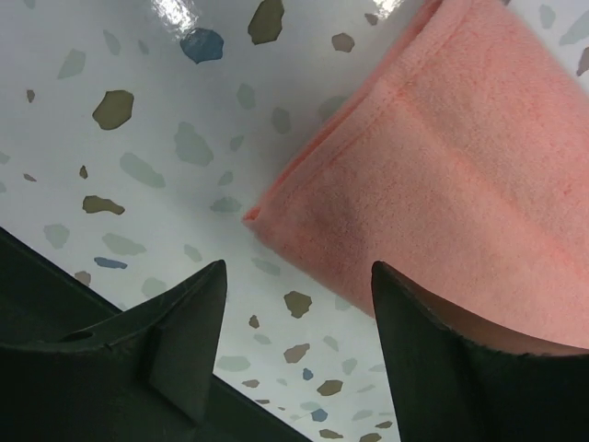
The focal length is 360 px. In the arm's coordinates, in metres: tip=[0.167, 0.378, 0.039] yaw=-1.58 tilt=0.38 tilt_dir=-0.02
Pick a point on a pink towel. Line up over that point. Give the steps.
Pink towel: pixel (460, 157)
Going straight down, the gripper lands at: (298, 243)
Gap right in the image ≈ 0.066 m
Gap up in the image ≈ 0.043 m
Image right, in the arm's axes = (cos(yaw), sin(yaw)) = (cos(-1.58), sin(-1.58)) = (-0.009, -1.000)
Image up, in the arm's axes = (-sin(yaw), cos(yaw)) = (1.000, -0.009)
Move = gap right × image right + gap up × image up = 0.066 × (-0.009, -1.000) + 0.043 × (1.000, -0.009) = (0.042, -0.066) m
Target = tip + move = (0.167, 0.378) + (0.042, -0.066) = (0.209, 0.312) m
Length of the move = √(0.042² + (-0.066)²) = 0.078 m
Lined up already (within 0.02 m)? 0.078 ≥ 0.02, so no
